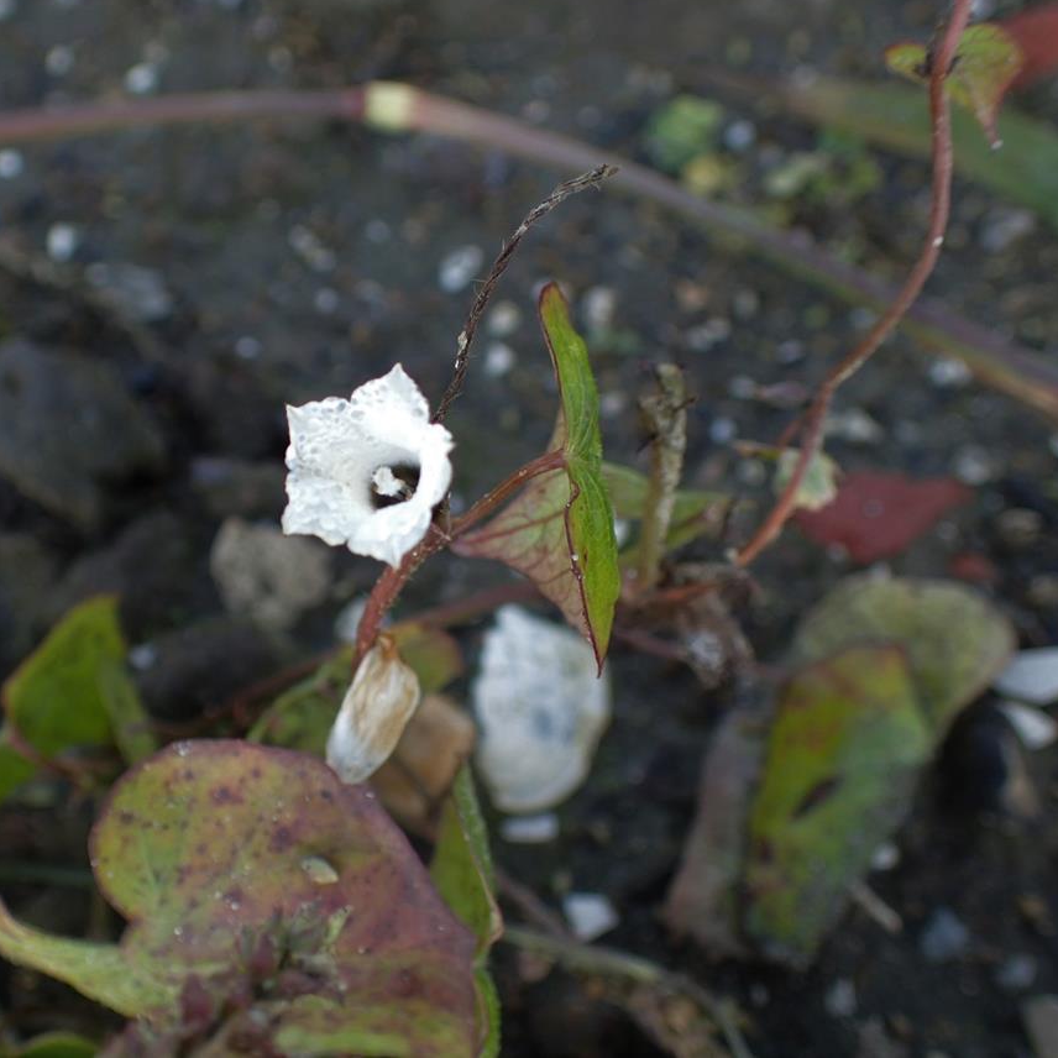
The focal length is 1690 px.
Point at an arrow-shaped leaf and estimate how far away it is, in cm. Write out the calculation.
Pixel: (562, 499)
Edge pixels: (554, 286), (598, 665)
Apparent size = √((598 - 554)² + (665 - 286)²) = 382 px
Physical size ≈ 3.3 cm
Distance from the camera = focal length × physical size / apparent size = 1690 × 3.3 / 382 = 14.6 cm
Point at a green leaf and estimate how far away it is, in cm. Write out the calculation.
Pixel: (857, 742)
Edge pixels: (759, 941), (937, 582)
Apparent size = √((937 - 759)² + (941 - 582)²) = 401 px
Physical size ≈ 5.0 cm
Distance from the camera = focal length × physical size / apparent size = 1690 × 5.0 / 401 = 21.1 cm
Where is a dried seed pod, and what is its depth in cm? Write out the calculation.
Pixel: (373, 712)
Edge pixels: (345, 781), (396, 643)
Apparent size = √((396 - 345)² + (781 - 643)²) = 147 px
Physical size ≈ 1.4 cm
Distance from the camera = focal length × physical size / apparent size = 1690 × 1.4 / 147 = 16.1 cm
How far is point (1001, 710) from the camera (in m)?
0.239
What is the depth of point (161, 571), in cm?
26.1
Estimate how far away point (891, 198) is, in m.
0.302
